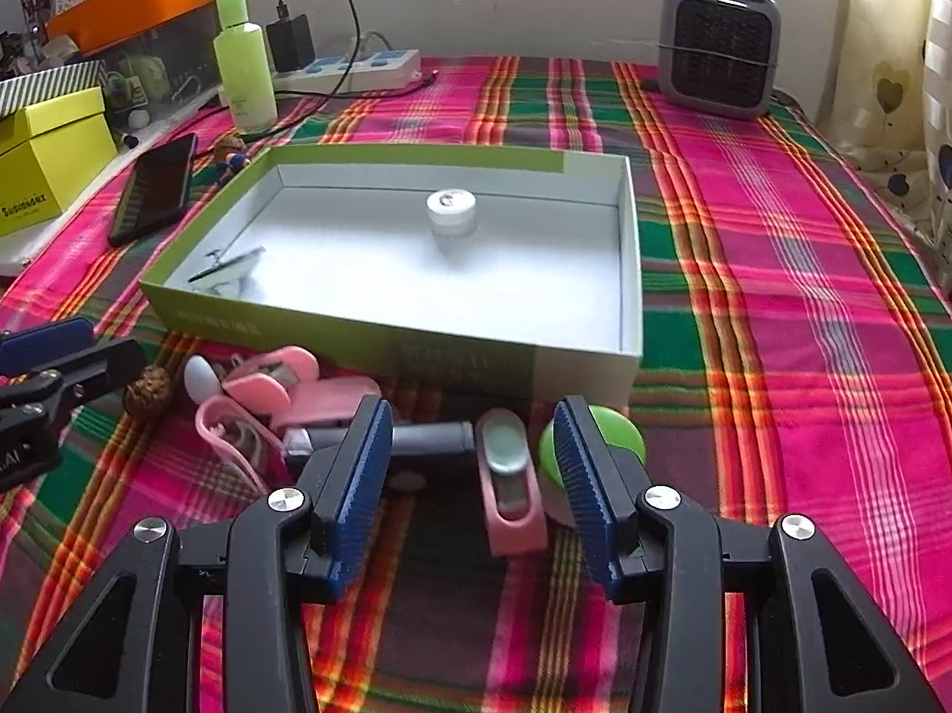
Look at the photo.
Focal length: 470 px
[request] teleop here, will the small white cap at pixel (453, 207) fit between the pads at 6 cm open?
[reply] Yes
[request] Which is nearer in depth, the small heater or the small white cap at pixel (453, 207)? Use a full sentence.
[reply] For the small heater versus the small white cap at pixel (453, 207), closer to the camera is the small white cap.
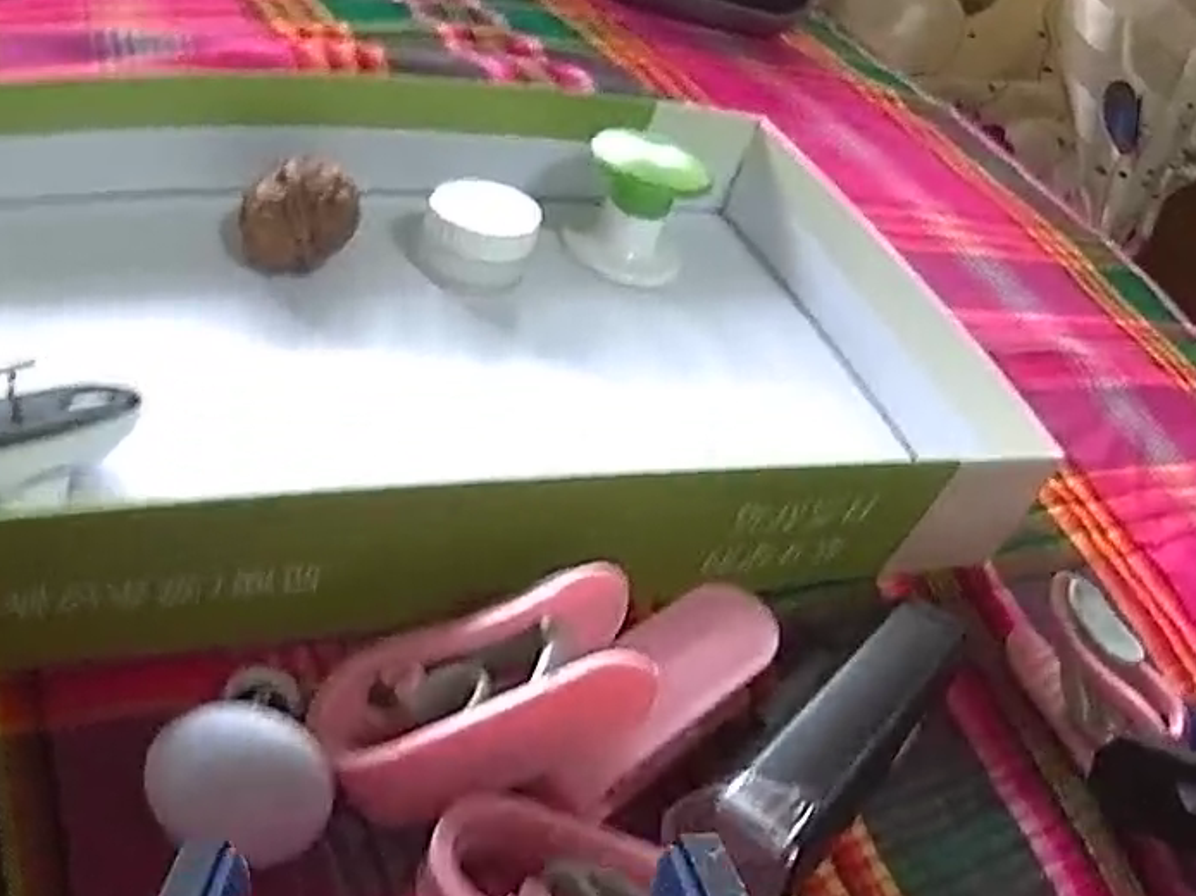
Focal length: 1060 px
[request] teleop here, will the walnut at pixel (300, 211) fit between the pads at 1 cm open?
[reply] No
